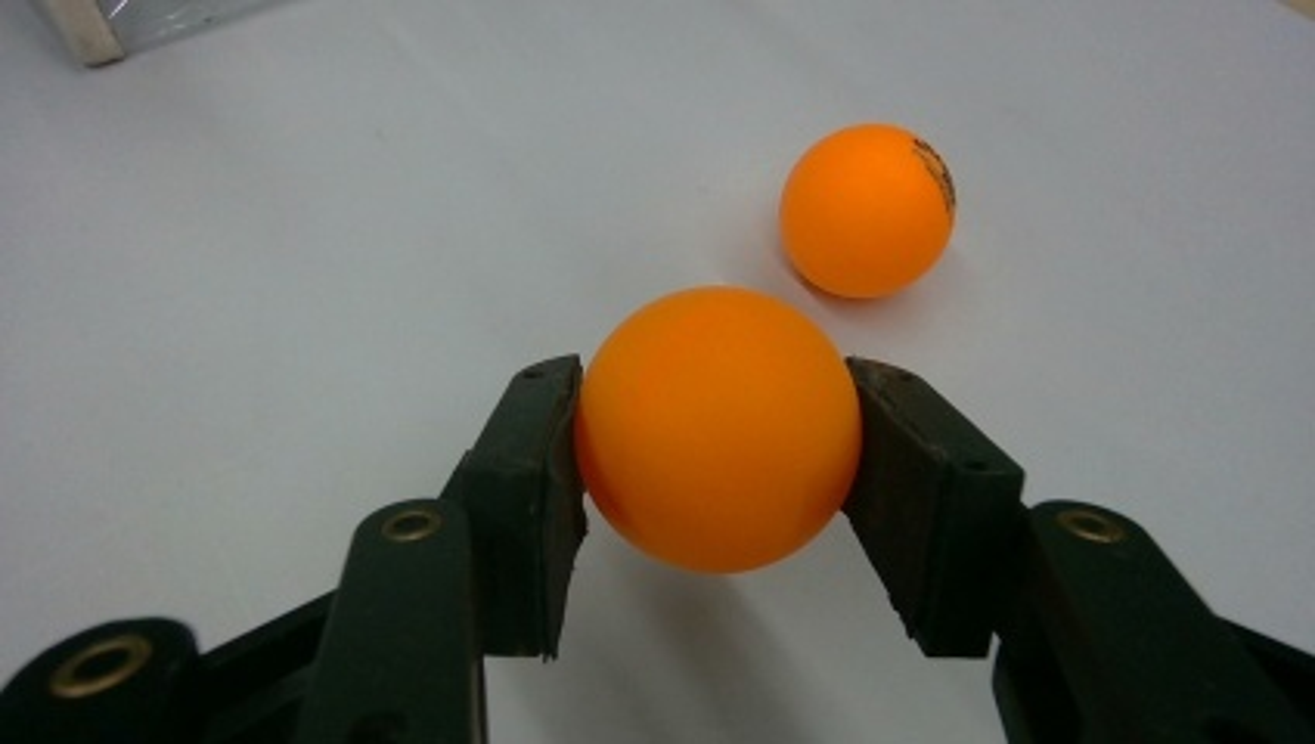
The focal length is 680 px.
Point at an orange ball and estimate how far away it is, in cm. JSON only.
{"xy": [717, 426], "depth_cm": 6.8}
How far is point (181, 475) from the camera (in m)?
0.138
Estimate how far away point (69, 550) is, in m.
0.130
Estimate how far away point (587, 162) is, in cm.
18.7
